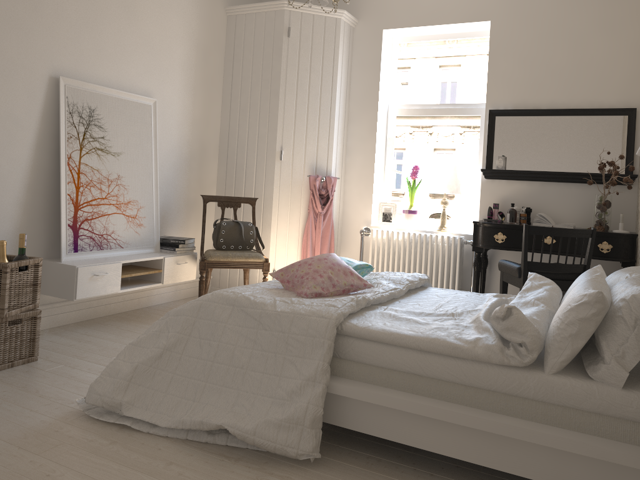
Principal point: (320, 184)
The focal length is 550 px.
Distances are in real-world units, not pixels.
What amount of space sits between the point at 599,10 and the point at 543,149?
1123 millimetres

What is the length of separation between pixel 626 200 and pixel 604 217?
334mm

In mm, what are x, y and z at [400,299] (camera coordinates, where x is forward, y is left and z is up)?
(2685, -391, -561)

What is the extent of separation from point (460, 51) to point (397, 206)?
4.97ft

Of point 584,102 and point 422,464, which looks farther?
point 584,102

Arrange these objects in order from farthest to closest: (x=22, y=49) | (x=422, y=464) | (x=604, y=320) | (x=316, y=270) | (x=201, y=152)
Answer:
(x=201, y=152) → (x=22, y=49) → (x=316, y=270) → (x=422, y=464) → (x=604, y=320)

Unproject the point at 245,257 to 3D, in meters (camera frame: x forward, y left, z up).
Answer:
(4.12, 0.55, -0.55)

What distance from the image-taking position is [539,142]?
4365 mm

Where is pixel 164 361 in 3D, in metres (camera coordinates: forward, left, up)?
(2.32, 0.65, -0.74)

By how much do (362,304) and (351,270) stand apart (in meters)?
0.31

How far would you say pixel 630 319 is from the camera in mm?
1774

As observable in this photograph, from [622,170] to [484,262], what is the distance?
123 centimetres

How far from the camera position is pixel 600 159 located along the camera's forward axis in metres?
4.16

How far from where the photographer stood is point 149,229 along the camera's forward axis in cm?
409

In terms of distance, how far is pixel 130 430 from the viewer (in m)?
2.17

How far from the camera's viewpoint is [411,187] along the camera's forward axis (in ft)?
16.1

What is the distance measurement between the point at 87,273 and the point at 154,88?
156 centimetres

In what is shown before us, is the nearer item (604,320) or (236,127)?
(604,320)

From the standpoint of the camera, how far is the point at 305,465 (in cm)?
198

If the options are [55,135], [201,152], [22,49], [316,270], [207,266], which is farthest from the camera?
[201,152]

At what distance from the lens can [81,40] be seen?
12.0 feet

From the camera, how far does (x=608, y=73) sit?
417 cm

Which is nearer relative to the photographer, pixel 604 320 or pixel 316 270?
pixel 604 320
